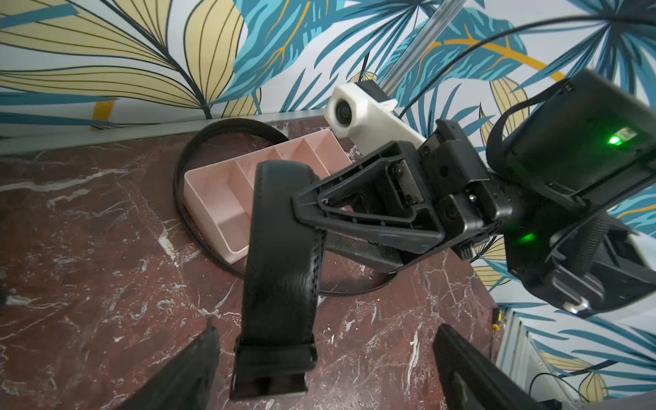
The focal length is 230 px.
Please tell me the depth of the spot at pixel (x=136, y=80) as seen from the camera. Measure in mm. 313 mm from the camera.
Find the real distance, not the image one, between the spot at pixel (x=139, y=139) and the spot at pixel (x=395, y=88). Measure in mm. Close to 669 mm.
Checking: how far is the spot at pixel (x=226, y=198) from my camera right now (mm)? Its depth is about 369 mm.
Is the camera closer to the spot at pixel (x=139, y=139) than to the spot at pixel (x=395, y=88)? Yes
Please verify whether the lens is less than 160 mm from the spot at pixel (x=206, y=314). No
